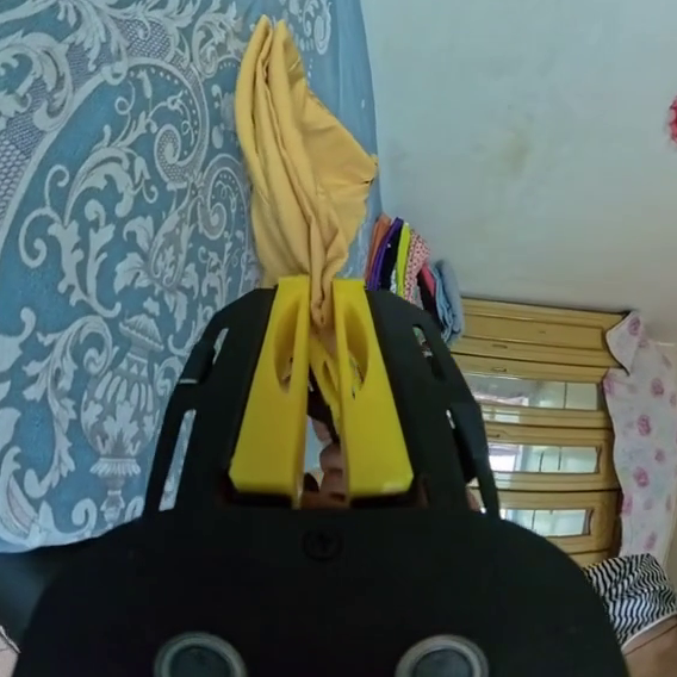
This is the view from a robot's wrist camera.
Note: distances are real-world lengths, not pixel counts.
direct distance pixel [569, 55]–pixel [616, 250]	1037 millimetres
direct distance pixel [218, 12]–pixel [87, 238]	210 millimetres
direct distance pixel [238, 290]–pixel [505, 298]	1921 millimetres
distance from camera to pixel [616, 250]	1205 millimetres
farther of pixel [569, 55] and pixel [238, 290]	pixel [569, 55]
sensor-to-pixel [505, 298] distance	1870 millimetres
